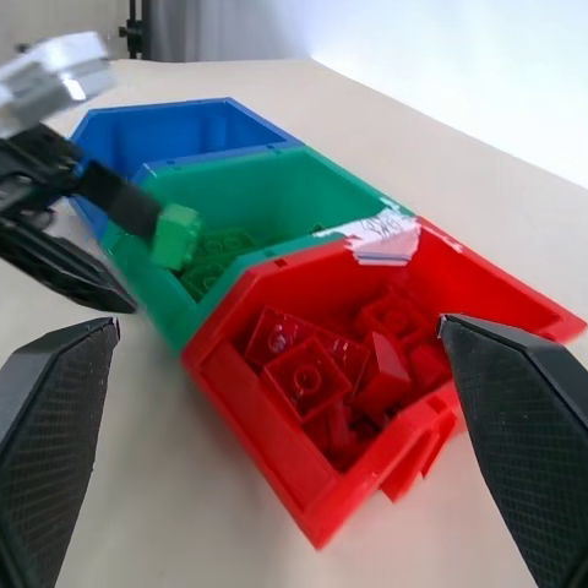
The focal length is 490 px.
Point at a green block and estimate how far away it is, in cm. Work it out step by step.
Position in the image: (174, 237)
Opposite edges: (168, 268), (184, 206)
Size in pixels = sqrt((184 - 168)^2 + (268 - 206)^2) = 64 px
Real size ≈ 3.6 cm
Distance from the camera = focal length * real size / size in pixels = 490 * 3.6 / 64 = 27.6 cm
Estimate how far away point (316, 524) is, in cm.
19.2
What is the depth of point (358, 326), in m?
0.291
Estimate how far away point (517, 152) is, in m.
0.679
